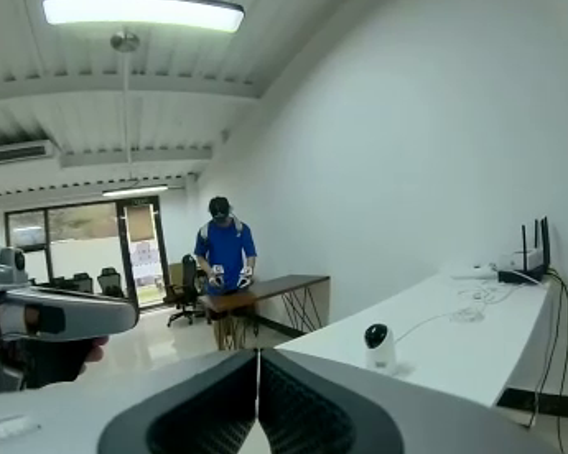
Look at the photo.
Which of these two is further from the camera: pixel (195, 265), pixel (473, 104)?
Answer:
pixel (195, 265)
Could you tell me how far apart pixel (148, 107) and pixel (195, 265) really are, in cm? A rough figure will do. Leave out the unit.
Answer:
243
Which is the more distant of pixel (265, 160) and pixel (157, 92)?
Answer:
pixel (265, 160)
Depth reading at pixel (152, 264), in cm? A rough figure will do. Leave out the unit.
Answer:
435
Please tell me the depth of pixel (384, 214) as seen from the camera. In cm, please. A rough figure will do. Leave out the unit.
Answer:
150
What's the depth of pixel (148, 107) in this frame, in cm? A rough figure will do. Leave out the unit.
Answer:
243
